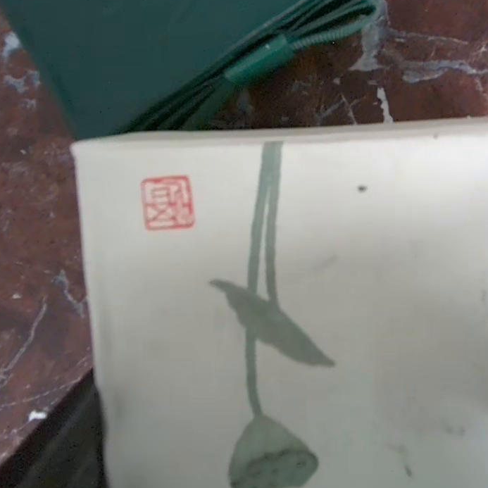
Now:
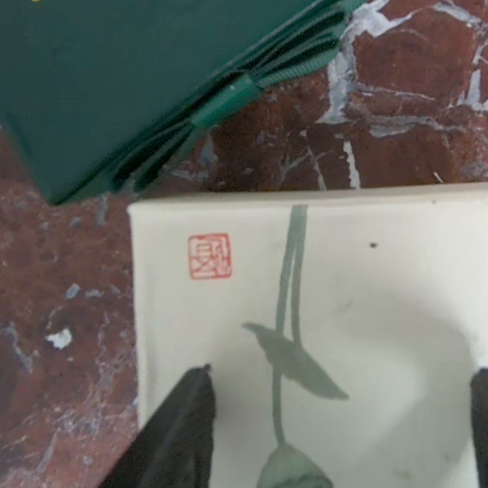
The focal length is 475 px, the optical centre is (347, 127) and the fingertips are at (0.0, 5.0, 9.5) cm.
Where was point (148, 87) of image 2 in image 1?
[190, 38]
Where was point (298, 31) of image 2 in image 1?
out of view
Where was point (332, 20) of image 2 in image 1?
out of view
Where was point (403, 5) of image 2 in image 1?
out of view
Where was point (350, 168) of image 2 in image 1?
[384, 114]
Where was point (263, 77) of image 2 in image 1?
[298, 38]
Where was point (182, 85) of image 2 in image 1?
[218, 44]
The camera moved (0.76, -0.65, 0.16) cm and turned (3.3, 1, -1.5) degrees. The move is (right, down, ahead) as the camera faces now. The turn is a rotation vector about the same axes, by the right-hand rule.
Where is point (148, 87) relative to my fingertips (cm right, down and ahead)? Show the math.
Match in image 1: (190, 38)
Lens distortion: small
Corrected for the turn = (190, 38) rotated by (-3.3, -1, 1.5) degrees = (184, 61)
Shift in x = 184 − 148 = 36 px
Pixels from centre = 184 − 347 = -163 px
Depth = (focal length × move right − pixels from centre × move ahead) / shift = (475 × 0.76 − (-163) × 0.16) / 36 = (361 − (-26.08)) / 36 = 387.08 / 36 = 10.8 cm
Right of the camera = (x − centre x) × depth / focal length = (148 − 347) × 10.8 / 475 = -4.5 cm
Down from the camera = (y − centre y) × depth / focal length = (87 − 127) × 10.8 / 475 = -0.9 cm
From the fingertips = (right, down, depth) − fingertips = (-4.5, -0.9, 10.8) − (0.0, 5.0, 9.5) = (-4.5, -5.9, 1.3) cm
Between the fingers? no
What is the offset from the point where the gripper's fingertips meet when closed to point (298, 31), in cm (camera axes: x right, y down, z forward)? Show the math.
Match in image 1: out of view, so can't triangulate
Depth by eye ≈ 10.4 cm
Right of the camera = (x − centre x) × depth / focal length = (298 − 347) × 10.4 / 475 = -1.1 cm
Down from the camera = (y − centre y) × depth / focal length = (31 − 127) × 10.4 / 475 = -2.1 cm
From the fingertips = (right, down, depth) − fingertips = (-1.1, -2.1, 10.4) − (0.0, 5.0, 9.5) = (-1.1, -7.1, 0.9) cm
Between the fingers? no
